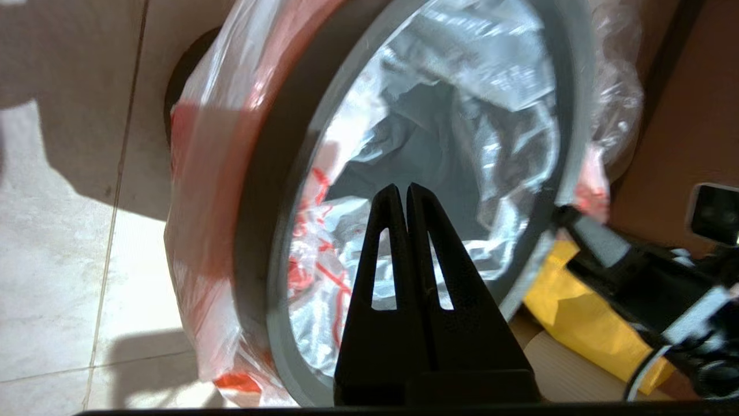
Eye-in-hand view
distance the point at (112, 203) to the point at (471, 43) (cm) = 34.2
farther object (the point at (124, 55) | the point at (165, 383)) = point at (165, 383)
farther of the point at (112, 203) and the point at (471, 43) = point at (112, 203)
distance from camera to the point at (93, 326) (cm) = 39.2
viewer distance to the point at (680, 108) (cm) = 91.2
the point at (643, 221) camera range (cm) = 95.0
